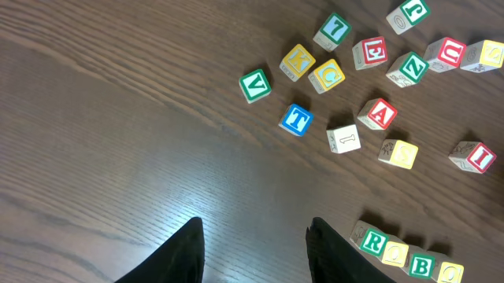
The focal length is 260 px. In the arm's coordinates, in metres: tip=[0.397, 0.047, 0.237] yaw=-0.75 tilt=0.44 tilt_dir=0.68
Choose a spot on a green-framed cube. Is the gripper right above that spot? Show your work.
Green-framed cube: at (254, 85)
Where the gripper would land: (241, 164)
Offset right in the picture ≈ 0.015 m
Offset up in the picture ≈ 0.099 m
Picture right, in the arm's axes = (cos(yaw), sin(yaw)) = (cos(-0.75), sin(-0.75)) = (0.732, -0.682)
Picture up, in the arm's axes = (-sin(yaw), cos(yaw)) = (0.682, 0.732)
Move = offset right × picture right + offset up × picture up = 0.015 × (0.732, -0.682) + 0.099 × (0.682, 0.732) = (0.078, 0.062) m
New position = tip + move = (0.397, 0.047) + (0.078, 0.062) = (0.475, 0.109) m
Distance to move = √(0.078² + 0.062²) = 0.100 m
Lined up (within 0.02 m)? 0.100 ≥ 0.02, so no
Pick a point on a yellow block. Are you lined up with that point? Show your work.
Yellow block: at (405, 152)
Where the gripper would land: (241, 164)
Offset right in the picture ≈ 0.202 m
Offset up in the picture ≈ 0.018 m
Picture right, in the arm's axes = (cos(yaw), sin(yaw)) = (cos(-0.75), sin(-0.75)) = (0.732, -0.682)
Picture up, in the arm's axes = (-sin(yaw), cos(yaw)) = (0.682, 0.732)
Move = offset right × picture right + offset up × picture up = 0.202 × (0.732, -0.682) + 0.018 × (0.682, 0.732) = (0.160, -0.125) m
New position = tip + move = (0.397, 0.047) + (0.160, -0.125) = (0.557, -0.078) m
Distance to move = √(0.160² + (-0.125)²) = 0.203 m
Lined up (within 0.02 m)? 0.203 ≥ 0.02, so no
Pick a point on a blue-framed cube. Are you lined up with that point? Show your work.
Blue-framed cube: at (298, 117)
Where the gripper would land: (241, 164)
Offset right in the picture ≈ 0.067 m
Offset up in the picture ≈ 0.061 m
Picture right, in the arm's axes = (cos(yaw), sin(yaw)) = (cos(-0.75), sin(-0.75)) = (0.732, -0.682)
Picture up, in the arm's axes = (-sin(yaw), cos(yaw)) = (0.682, 0.732)
Move = offset right × picture right + offset up × picture up = 0.067 × (0.732, -0.682) + 0.061 × (0.682, 0.732) = (0.091, -0.001) m
New position = tip + move = (0.397, 0.047) + (0.091, -0.001) = (0.488, 0.046) m
Distance to move = √(0.091² + (-0.001)²) = 0.091 m
Lined up (within 0.02 m)? 0.091 ≥ 0.02, so no
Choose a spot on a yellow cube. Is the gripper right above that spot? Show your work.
Yellow cube: at (326, 77)
Where the gripper would land: (241, 164)
Offset right in the picture ≈ 0.101 m
Offset up in the picture ≈ 0.109 m
Picture right, in the arm's axes = (cos(yaw), sin(yaw)) = (cos(-0.75), sin(-0.75)) = (0.732, -0.682)
Picture up, in the arm's axes = (-sin(yaw), cos(yaw)) = (0.682, 0.732)
Move = offset right × picture right + offset up × picture up = 0.101 × (0.732, -0.682) + 0.109 × (0.682, 0.732) = (0.148, 0.011) m
New position = tip + move = (0.397, 0.047) + (0.148, 0.011) = (0.545, 0.058) m
Distance to move = √(0.148² + 0.011²) = 0.148 m
Lined up (within 0.02 m)? 0.148 ≥ 0.02, so no
